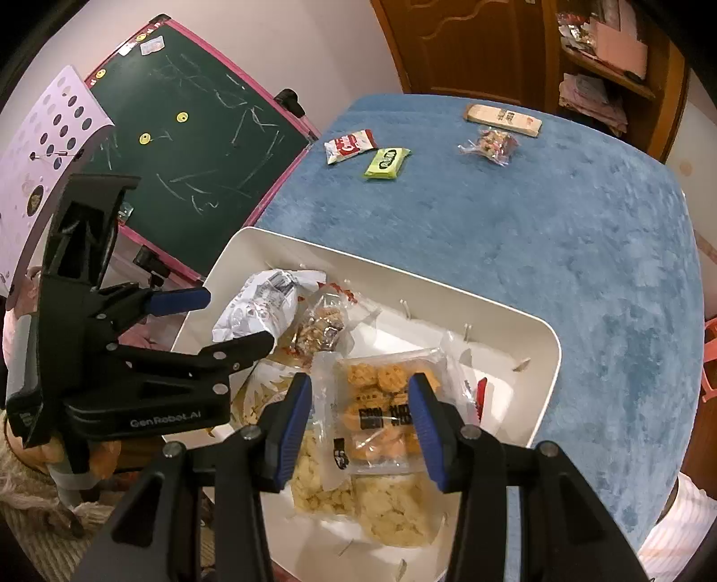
Determine whether the surface at (161, 336) is positioned at a distance of less than 30 centimetres from the camera.

no

Determine whether the surface at (191, 440) is positioned at a distance of less than 50 centimetres from the camera.

yes

Determine whether the surface at (212, 391) is positioned at a distance of less than 6 centimetres from the camera.

no

